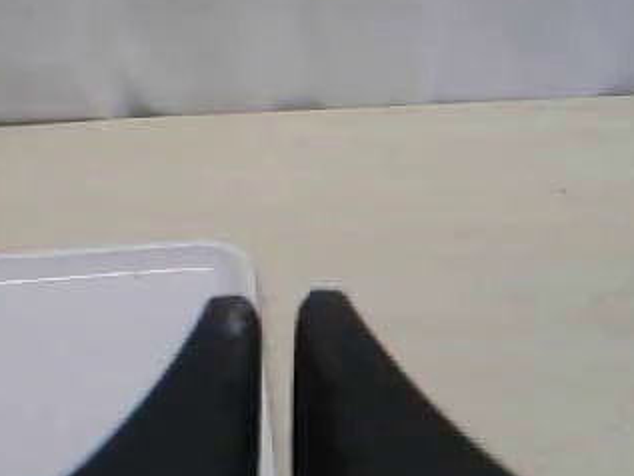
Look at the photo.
Input: The spot at (61,71) is how far from the spot at (499,195), in centimeters? Use a full sentence.
Output: The spot at (499,195) and the spot at (61,71) sit about 31.5 cm from each other.
Input: At what distance from the camera does the spot at (61,71) appear, in centimeters? Use a full sentence.
Output: In this image, the depth of the spot at (61,71) is roughly 68.3 cm.
Input: Looking at this photo, what's the depth of the spot at (283,451), in centimeters? Use a full sentence.
Output: Relative to the camera, the spot at (283,451) sits at a depth of 41.6 cm.
Input: which is nearer, the spot at (499,195) or the spot at (589,37)
Use a full sentence.
Output: In the comparison between the spot at (499,195) and the spot at (589,37), the closer to the camera is the spot at (499,195).
